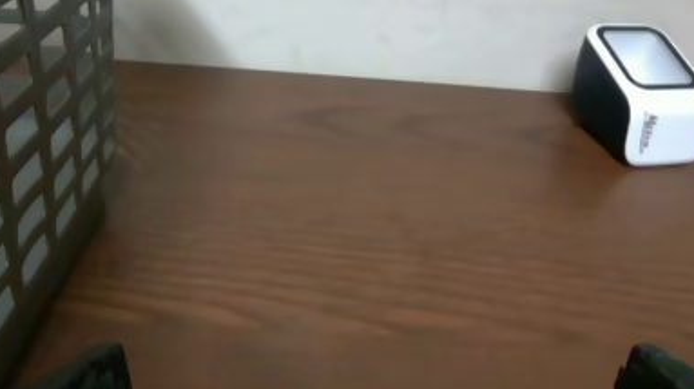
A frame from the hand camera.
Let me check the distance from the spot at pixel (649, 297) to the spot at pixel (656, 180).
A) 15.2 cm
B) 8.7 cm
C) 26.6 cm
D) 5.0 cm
A

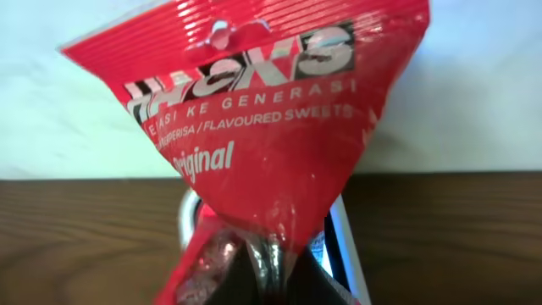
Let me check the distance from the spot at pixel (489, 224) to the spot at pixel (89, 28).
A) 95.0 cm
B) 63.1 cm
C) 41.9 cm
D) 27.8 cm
D

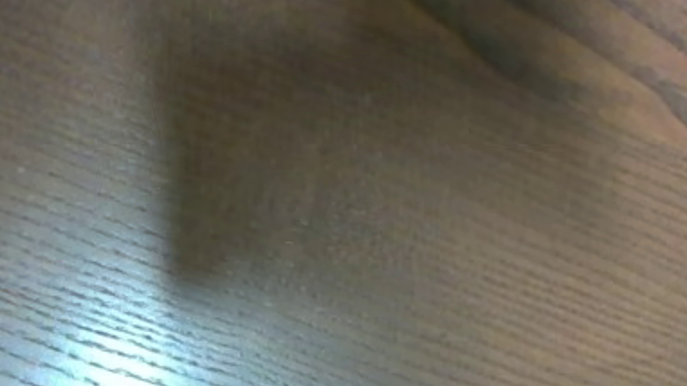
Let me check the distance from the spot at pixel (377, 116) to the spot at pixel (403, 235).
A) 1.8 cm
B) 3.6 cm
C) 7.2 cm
B

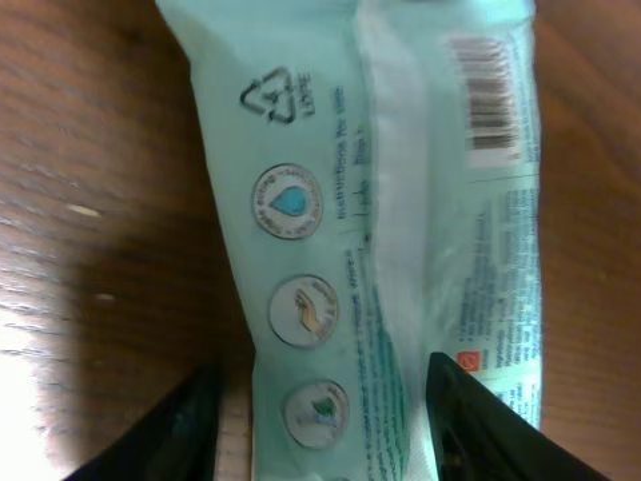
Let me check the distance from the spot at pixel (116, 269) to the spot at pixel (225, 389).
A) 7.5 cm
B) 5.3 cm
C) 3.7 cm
C

